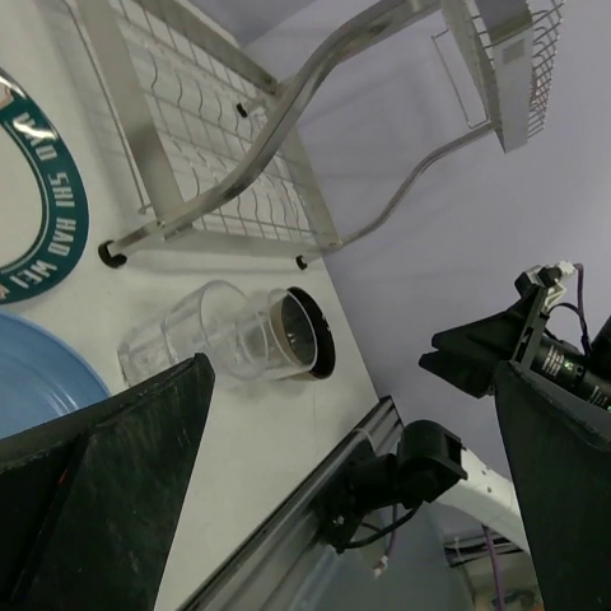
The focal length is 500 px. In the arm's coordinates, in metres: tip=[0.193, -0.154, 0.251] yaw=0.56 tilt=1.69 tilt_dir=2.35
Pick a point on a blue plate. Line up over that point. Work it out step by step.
Blue plate: at (26, 378)
Where the gripper would land: left of the picture
Error right in the picture ≈ 0.000 m
Error up in the picture ≈ 0.106 m
Picture right, in the arm's axes = (cos(yaw), sin(yaw)) = (cos(0.56), sin(0.56)) = (0.847, 0.531)
Picture up, in the arm's axes = (-sin(yaw), cos(yaw)) = (-0.531, 0.847)
Move = error right * picture right + error up * picture up = 0.000 * (0.847, 0.531) + 0.106 * (-0.531, 0.847) = (-0.056, 0.090) m
Target = tip + move = (0.193, -0.154) + (-0.056, 0.090) = (0.137, -0.064) m
Distance to move = sqrt((-0.056)^2 + 0.090^2) = 0.106 m
Lined up before the move (within 0.02 m)? 0.106 >= 0.02, so no
